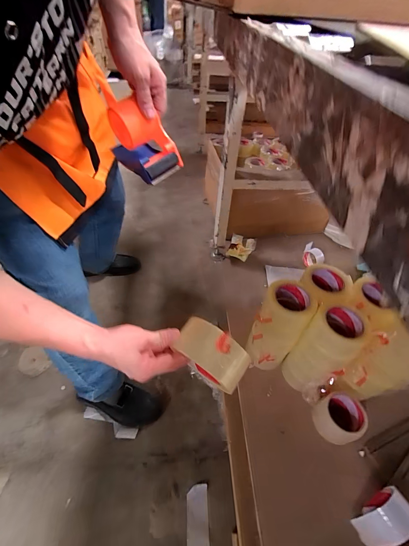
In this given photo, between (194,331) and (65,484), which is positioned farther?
(65,484)

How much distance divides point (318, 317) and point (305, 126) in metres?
0.390

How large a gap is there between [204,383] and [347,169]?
729 mm

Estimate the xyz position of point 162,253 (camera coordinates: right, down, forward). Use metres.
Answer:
(-0.199, -0.091, 1.214)

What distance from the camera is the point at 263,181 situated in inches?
35.81

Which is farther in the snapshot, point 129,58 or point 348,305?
point 348,305

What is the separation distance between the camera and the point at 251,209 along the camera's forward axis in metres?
1.175

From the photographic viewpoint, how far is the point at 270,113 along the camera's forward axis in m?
0.416

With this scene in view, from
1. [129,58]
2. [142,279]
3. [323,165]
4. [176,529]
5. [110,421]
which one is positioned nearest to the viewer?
[323,165]

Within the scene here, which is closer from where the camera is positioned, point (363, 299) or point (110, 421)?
point (363, 299)

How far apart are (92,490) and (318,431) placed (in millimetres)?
583

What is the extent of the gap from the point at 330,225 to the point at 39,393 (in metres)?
1.381

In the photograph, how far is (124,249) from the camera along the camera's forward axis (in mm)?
1188

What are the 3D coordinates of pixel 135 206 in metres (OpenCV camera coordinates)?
(-0.364, -0.348, 1.365)

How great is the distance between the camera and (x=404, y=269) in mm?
174

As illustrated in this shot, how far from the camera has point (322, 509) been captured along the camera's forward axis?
53.8 centimetres

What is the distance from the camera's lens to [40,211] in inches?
16.45

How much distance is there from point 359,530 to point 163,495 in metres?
0.429

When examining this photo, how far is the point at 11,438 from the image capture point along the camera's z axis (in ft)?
2.280

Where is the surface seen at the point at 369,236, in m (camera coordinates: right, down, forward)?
(0.131, -0.029, 0.205)

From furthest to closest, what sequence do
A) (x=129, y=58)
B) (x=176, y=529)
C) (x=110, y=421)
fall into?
(x=110, y=421)
(x=176, y=529)
(x=129, y=58)

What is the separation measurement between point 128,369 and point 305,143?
1.170 feet

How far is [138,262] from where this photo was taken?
111.5 cm
